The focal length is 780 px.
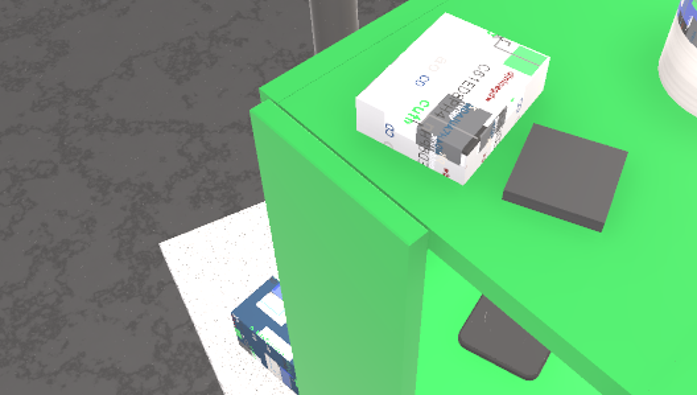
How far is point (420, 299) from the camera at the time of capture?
443 mm

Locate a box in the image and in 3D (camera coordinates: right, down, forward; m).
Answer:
(452,97), at (0.056, -0.054, 0.417)

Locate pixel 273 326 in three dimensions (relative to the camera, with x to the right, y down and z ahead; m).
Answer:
(-0.089, 0.154, 0.939)

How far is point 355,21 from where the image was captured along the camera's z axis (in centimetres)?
70.7

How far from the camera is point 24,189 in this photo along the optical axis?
2086 mm

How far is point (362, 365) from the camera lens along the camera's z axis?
550 mm

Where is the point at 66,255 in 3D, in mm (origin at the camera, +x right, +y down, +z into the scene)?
(-689, 142, 1947)

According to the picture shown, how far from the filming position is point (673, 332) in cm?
35.4

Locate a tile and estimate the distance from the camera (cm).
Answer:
(565, 177), 40.3 cm

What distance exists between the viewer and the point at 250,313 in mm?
952

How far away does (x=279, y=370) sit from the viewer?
3.148ft

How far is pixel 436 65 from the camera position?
0.433 meters
